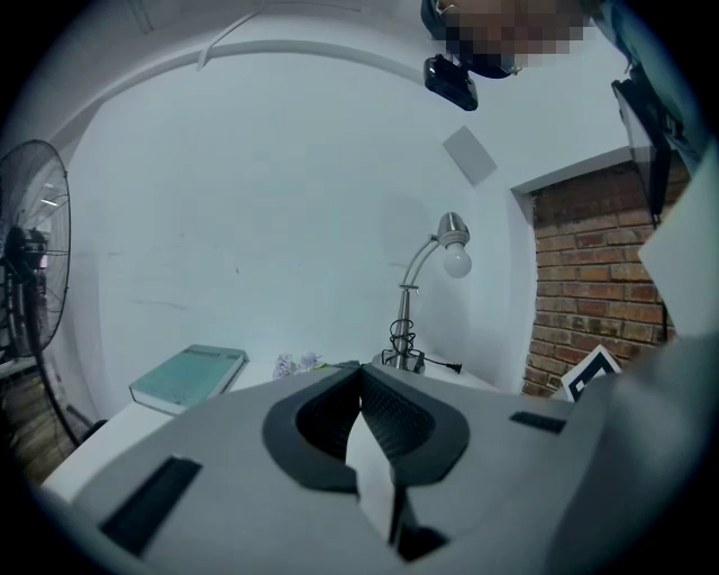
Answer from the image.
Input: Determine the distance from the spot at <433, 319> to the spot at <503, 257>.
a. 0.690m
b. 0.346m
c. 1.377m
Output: b
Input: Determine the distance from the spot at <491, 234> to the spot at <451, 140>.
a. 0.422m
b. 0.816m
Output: a
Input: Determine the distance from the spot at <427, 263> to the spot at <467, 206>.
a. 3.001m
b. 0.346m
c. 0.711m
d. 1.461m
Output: b
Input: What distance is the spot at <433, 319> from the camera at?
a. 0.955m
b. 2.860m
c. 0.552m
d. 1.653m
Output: c
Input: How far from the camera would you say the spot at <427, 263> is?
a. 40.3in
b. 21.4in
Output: b
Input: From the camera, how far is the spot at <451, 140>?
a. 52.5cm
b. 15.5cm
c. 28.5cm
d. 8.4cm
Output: a
